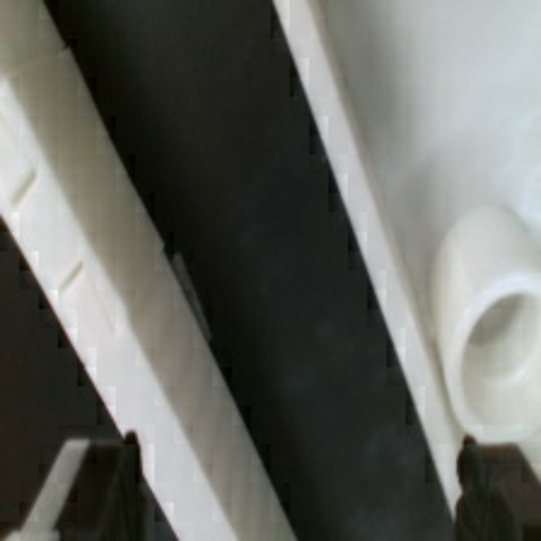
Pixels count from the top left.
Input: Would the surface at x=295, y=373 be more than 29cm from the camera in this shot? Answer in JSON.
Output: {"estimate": false}
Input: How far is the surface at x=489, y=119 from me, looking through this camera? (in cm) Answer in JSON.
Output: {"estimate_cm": 11.6}
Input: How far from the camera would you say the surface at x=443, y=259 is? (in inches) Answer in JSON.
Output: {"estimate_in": 4.8}
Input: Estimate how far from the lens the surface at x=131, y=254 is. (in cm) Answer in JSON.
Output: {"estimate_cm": 12.7}
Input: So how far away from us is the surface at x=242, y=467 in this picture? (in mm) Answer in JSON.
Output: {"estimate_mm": 142}
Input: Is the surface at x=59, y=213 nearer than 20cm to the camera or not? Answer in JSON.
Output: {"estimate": true}
